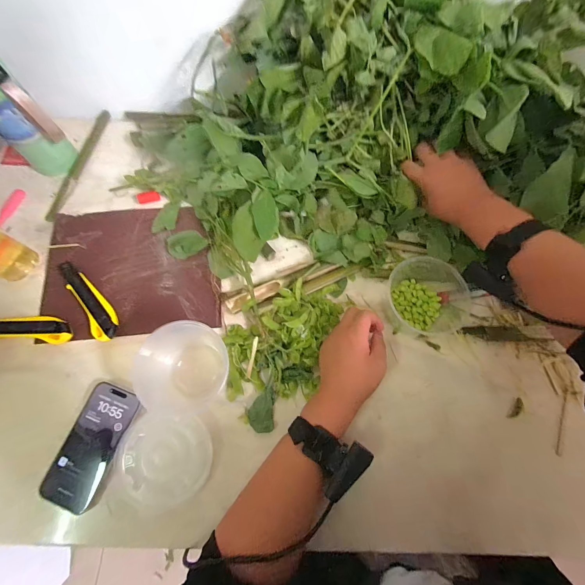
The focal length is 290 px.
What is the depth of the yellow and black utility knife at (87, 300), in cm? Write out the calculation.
Edges: (68, 261), (110, 339)
True size parallel to the image plane ~ 13.1 cm
Apparent size = sqrt((110 - 68)**2 + (339 - 261)**2) = 89 px
Distance from the camera = focal length * true size / apparent size = 290 * 13.1 / 89 = 42.7 cm
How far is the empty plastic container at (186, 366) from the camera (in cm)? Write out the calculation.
Edges: (132, 367), (229, 367)
True size parallel to the image plane ~ 12.4 cm
Apparent size = 229 - 132 = 97 px
Distance from the camera = focal length * true size / apparent size = 290 * 12.4 / 97 = 37.1 cm
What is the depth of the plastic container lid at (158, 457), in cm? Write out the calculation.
Edges: (160, 412), (160, 513)
True size parallel to the image plane ~ 12.7 cm
Apparent size = 513 - 412 = 101 px
Distance from the camera = focal length * true size / apparent size = 290 * 12.7 / 101 = 36.5 cm
